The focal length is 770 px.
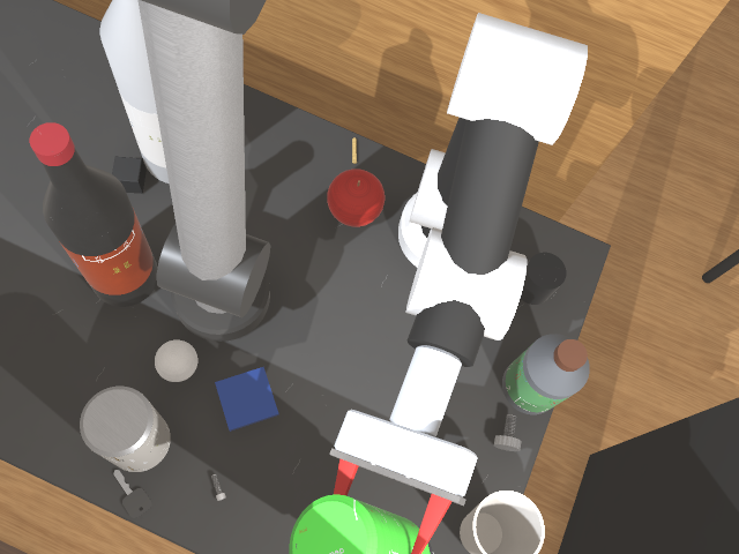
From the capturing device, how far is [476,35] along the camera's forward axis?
589 millimetres

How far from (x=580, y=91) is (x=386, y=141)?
0.475 metres

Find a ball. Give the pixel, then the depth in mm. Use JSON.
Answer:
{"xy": [176, 360], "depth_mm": 810}

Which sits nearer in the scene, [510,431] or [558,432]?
[510,431]

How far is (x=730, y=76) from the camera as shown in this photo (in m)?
2.251

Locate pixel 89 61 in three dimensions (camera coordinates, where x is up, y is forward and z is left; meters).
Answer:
(0.275, 0.982, 0.358)

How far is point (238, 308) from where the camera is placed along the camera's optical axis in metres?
0.768

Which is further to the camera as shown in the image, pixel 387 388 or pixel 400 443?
pixel 387 388

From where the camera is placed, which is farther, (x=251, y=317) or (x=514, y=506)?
(x=251, y=317)

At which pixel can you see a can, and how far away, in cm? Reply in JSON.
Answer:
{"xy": [125, 429], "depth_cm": 70.5}

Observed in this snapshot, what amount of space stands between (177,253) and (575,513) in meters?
1.292

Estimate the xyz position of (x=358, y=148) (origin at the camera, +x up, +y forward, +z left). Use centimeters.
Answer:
(16.3, 97.5, 1.4)

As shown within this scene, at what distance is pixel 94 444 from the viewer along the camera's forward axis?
698 mm

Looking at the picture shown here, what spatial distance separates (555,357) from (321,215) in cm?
33.9

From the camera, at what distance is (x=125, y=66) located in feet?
2.360

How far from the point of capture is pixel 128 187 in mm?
909

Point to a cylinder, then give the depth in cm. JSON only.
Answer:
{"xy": [543, 278], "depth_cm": 87.5}

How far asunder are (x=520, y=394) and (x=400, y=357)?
14.2 centimetres

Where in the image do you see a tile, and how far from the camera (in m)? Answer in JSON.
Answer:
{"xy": [246, 398], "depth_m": 0.840}

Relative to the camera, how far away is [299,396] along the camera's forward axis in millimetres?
855

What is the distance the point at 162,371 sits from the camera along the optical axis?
0.814m
